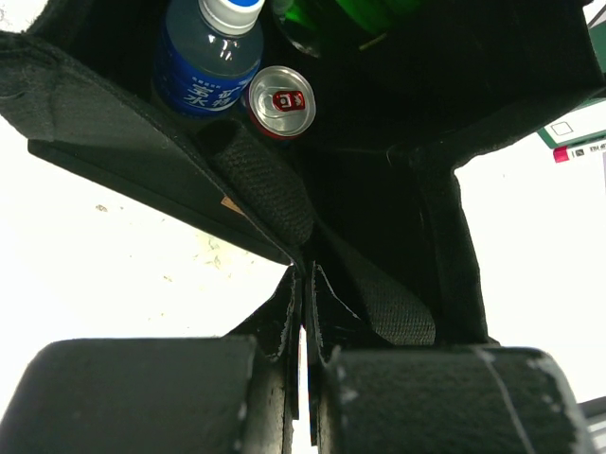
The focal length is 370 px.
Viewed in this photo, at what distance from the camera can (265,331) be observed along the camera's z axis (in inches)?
3.27

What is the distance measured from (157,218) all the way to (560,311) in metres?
0.618

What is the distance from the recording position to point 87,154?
1.073 ft

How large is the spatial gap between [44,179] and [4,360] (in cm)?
15.1

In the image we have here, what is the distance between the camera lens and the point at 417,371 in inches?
1.28

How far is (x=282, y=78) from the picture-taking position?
0.920ft

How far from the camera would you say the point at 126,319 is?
0.333m

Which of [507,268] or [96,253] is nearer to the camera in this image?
[96,253]

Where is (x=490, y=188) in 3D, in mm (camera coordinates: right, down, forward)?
(271, -59, 547)

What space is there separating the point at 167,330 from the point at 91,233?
112mm

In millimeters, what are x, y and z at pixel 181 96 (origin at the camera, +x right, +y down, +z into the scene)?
(-91, -95, 265)

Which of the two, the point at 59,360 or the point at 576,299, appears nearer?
the point at 59,360

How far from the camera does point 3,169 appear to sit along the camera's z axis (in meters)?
0.304

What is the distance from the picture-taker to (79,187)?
0.325m

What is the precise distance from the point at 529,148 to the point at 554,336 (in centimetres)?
30.2

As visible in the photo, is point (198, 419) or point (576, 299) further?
point (576, 299)

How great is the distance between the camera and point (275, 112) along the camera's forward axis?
0.927 feet

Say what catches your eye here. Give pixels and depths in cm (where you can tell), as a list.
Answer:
- red can [281,99]: 28.1 cm
- blue-labelled water bottle [210,66]
